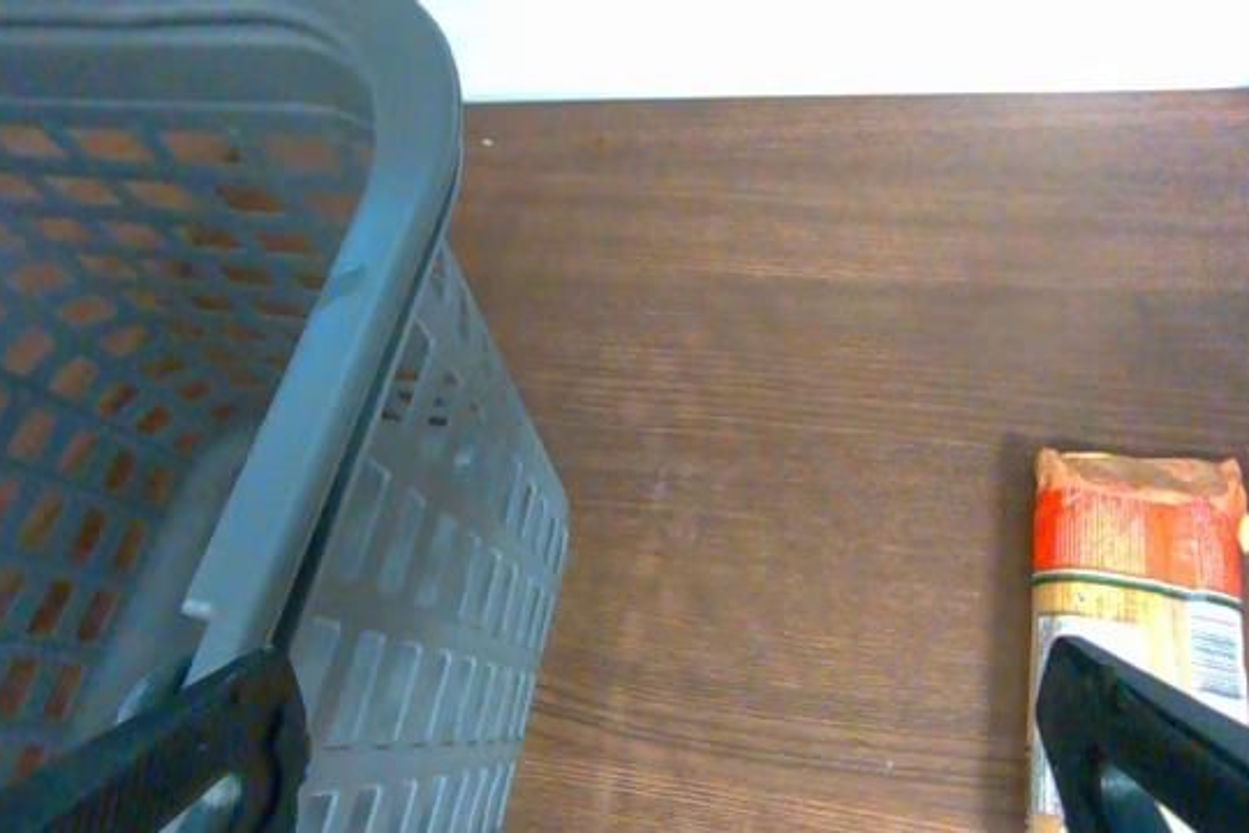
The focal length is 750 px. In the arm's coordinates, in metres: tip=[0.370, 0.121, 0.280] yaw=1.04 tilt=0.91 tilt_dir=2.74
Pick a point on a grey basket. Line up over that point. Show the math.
Grey basket: pixel (260, 128)
Where the gripper would land: (777, 748)
Error right in the image ≈ -0.136 m
Error up in the image ≈ 0.167 m
Image right, in the arm's axes = (cos(yaw), sin(yaw)) = (cos(1.04), sin(1.04)) = (0.506, 0.862)
Image up, in the arm's axes = (-sin(yaw), cos(yaw)) = (-0.862, 0.506)
Move = error right × image right + error up × image up = -0.136 × (0.506, 0.862) + 0.167 × (-0.862, 0.506) = (-0.213, -0.033) m
Goal = tip + move = (0.370, 0.121) + (-0.213, -0.033) = (0.157, 0.088) m
Distance to move = √((-0.213)² + (-0.033)²) = 0.216 m
Lined up before moving (within 0.02 m)? 0.216 ≥ 0.02, so no
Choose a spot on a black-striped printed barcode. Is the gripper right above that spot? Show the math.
Black-striped printed barcode: pixel (1215, 646)
Where the gripper would land: (777, 748)
Error right in the image ≈ 0.188 m
Error up in the image ≈ 0.037 m
Image right, in the arm's axes = (cos(yaw), sin(yaw)) = (cos(1.04), sin(1.04)) = (0.506, 0.862)
Image up, in the arm's axes = (-sin(yaw), cos(yaw)) = (-0.862, 0.506)
Move = error right × image right + error up × image up = 0.188 × (0.506, 0.862) + 0.037 × (-0.862, 0.506) = (0.063, 0.181) m
Goal = tip + move = (0.370, 0.121) + (0.063, 0.181) = (0.433, 0.302) m
Distance to move = √(0.063² + 0.181²) = 0.192 m
Lined up (within 0.02 m)? 0.192 ≥ 0.02, so no
